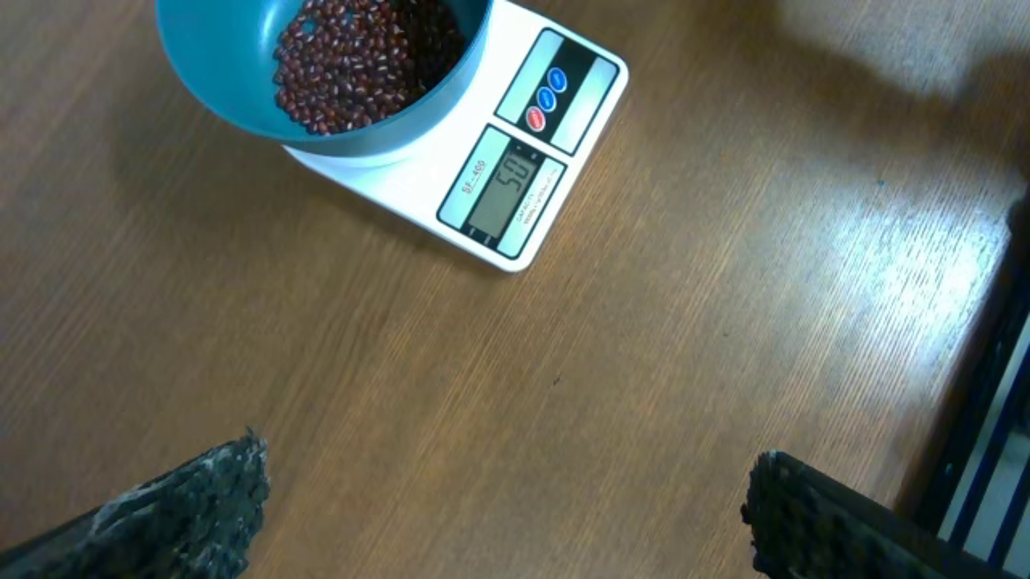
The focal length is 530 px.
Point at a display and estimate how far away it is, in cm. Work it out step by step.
Position in the image: (512, 176)
Edge pixels: (482, 230), (522, 158)
Size in pixels = √((522 - 482)² + (230 - 158)²) = 82 px
True size ≈ 5.1 cm
Distance from the camera = focal length · true size / size in pixels = 530 · 5.1 / 82 = 33.0 cm
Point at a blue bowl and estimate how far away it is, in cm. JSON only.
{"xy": [219, 32], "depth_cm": 28.1}
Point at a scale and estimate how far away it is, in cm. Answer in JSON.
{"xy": [477, 182], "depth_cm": 31.5}
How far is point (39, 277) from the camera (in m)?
0.342
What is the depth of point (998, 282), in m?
0.311
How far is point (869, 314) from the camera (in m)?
0.312
